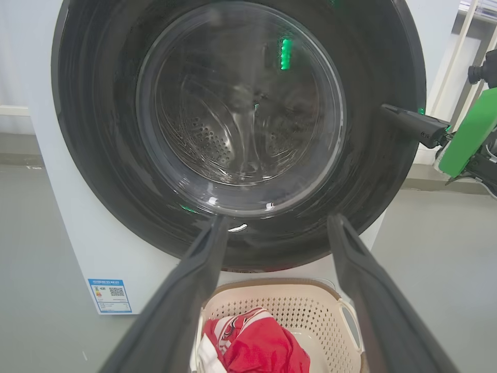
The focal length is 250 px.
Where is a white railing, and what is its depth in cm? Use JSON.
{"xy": [6, 110], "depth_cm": 121.4}
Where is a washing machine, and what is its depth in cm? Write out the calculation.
Position in the image: (206, 100)
Endpoints: (43, 157), (413, 157)
Span in the image = 413 - 43 = 370 px
Real span ≈ 56.7 cm
Distance from the camera = focal length · real span / span in the image = 250 · 56.7 / 370 = 38.3 cm
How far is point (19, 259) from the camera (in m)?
0.70
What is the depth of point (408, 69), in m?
0.32
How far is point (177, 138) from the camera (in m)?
0.44
